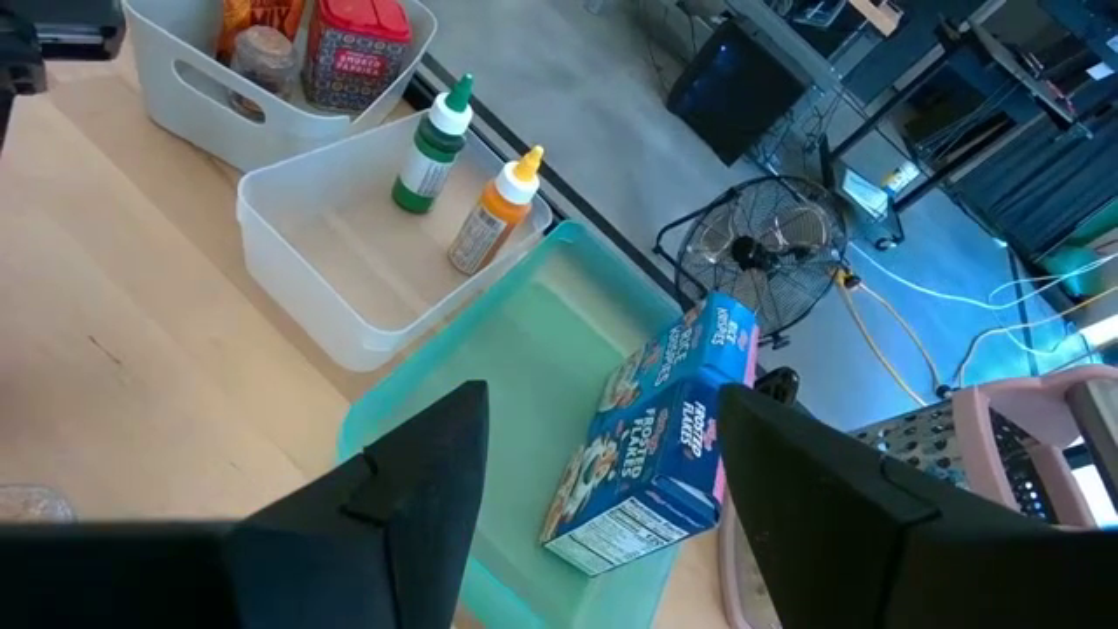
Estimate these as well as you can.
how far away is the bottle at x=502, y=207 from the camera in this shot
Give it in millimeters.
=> 393mm.
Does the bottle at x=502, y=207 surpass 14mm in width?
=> Yes.
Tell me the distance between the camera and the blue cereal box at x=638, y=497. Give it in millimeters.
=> 282mm.
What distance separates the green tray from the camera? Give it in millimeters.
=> 479mm.
